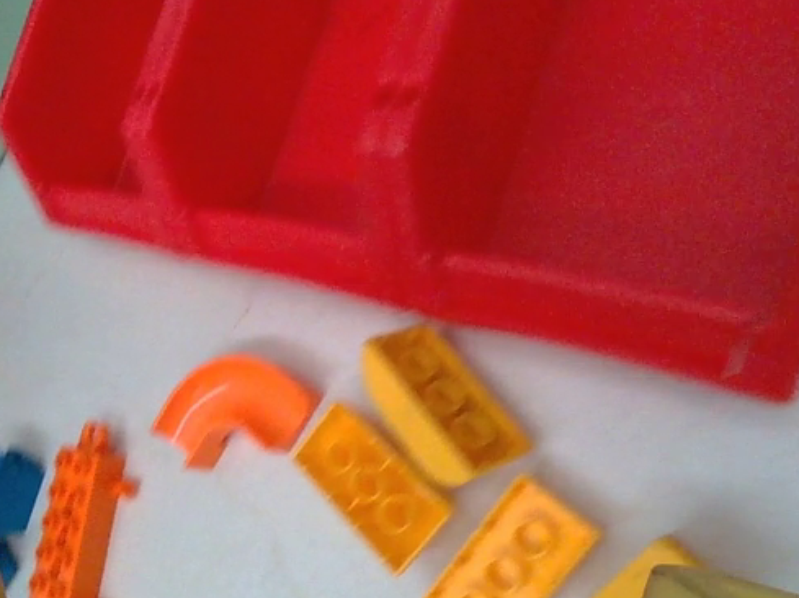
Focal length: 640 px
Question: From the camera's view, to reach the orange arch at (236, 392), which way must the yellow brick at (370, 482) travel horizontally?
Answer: left

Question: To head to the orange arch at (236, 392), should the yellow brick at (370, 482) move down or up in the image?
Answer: up

